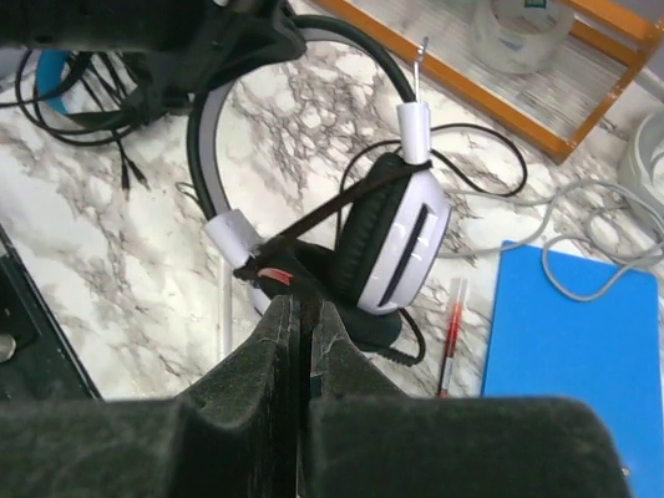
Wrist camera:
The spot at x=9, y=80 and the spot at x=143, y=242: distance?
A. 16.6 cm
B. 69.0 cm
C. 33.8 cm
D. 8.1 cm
C
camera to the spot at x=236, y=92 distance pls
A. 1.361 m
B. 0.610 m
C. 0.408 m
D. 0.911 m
B
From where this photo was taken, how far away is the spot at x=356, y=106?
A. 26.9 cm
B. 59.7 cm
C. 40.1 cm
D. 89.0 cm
B
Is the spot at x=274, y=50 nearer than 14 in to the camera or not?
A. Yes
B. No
A
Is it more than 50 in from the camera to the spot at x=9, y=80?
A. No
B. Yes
A
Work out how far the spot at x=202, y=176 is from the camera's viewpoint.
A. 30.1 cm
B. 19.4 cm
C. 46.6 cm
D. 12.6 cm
A
